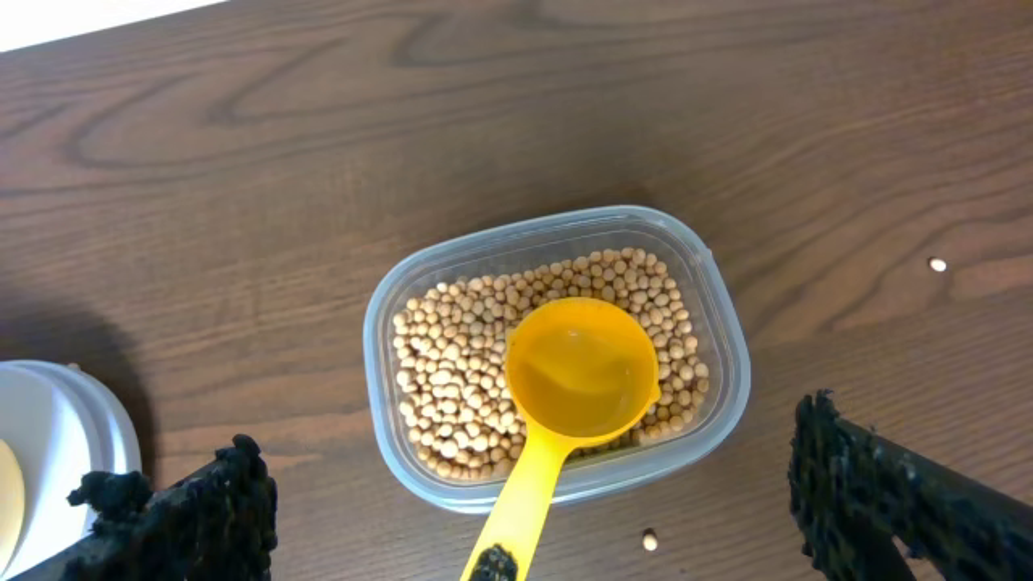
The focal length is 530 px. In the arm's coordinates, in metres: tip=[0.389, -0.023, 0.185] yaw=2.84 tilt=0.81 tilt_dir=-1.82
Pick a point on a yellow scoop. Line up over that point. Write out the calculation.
Yellow scoop: at (581, 370)
Where the gripper would land: (526, 490)
Offset right in the picture: about 0.024 m
Offset up in the picture: about 0.050 m
Picture right, in the arm's axes = (cos(yaw), sin(yaw)) = (cos(2.84), sin(2.84)) = (-0.955, 0.297)
Picture up, in the arm's axes = (-sin(yaw), cos(yaw)) = (-0.297, -0.955)
Move = offset right * picture right + offset up * picture up = 0.024 * (-0.955, 0.297) + 0.050 * (-0.297, -0.955) = (-0.038, -0.041) m
New position = tip + move = (0.389, -0.023) + (-0.038, -0.041) = (0.351, -0.064) m
Distance to move = sqrt((-0.038)^2 + (-0.041)^2) = 0.056 m
Lined up before moving (within 0.02 m)? 0.056 >= 0.02, so no
